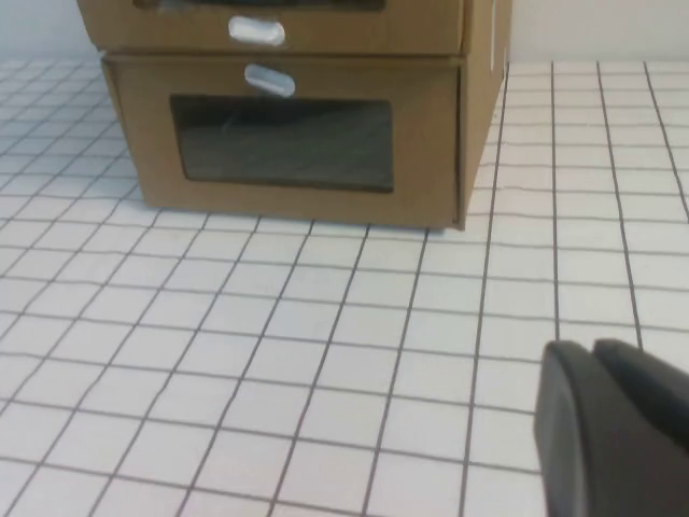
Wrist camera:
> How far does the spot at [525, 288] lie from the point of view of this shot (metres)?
The camera is 0.440 m from the spot at [525, 288].
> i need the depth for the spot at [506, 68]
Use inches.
27.9 in from the camera.
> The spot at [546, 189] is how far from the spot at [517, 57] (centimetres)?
Looks like 26.0 cm.
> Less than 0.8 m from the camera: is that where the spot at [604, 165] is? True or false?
true
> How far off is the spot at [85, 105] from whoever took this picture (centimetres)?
About 77.3 cm.
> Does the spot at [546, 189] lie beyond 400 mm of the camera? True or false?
true
